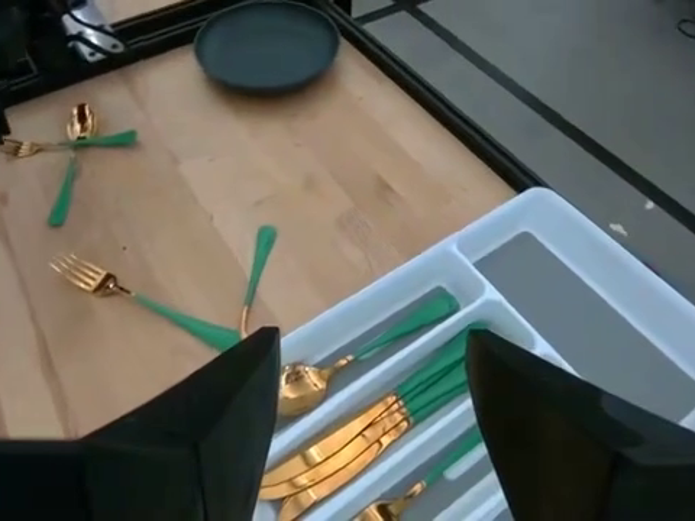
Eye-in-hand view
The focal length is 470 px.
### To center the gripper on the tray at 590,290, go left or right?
Right.

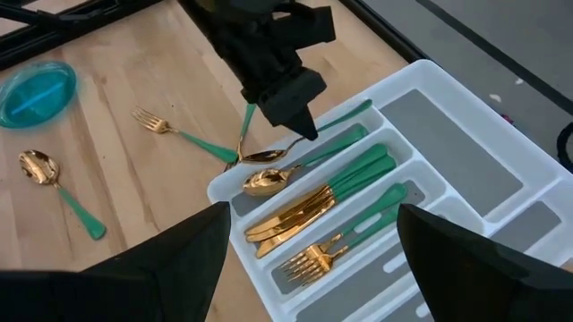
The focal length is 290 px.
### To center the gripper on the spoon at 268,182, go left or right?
Left.

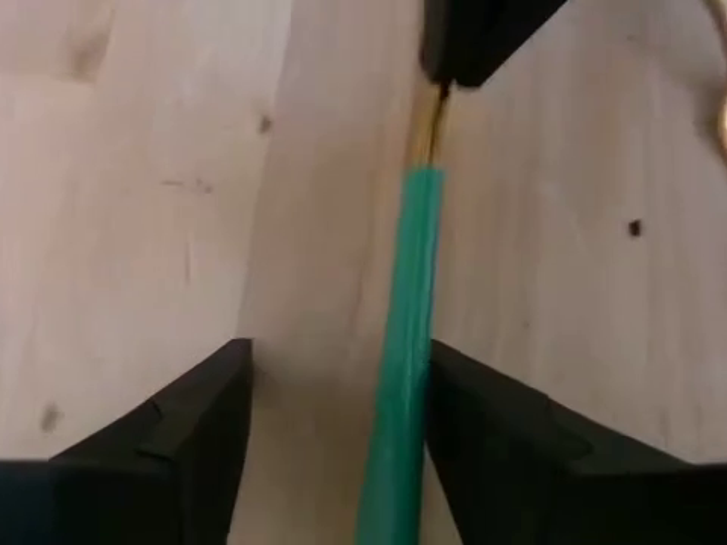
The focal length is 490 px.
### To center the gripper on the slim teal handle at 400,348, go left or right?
Right.

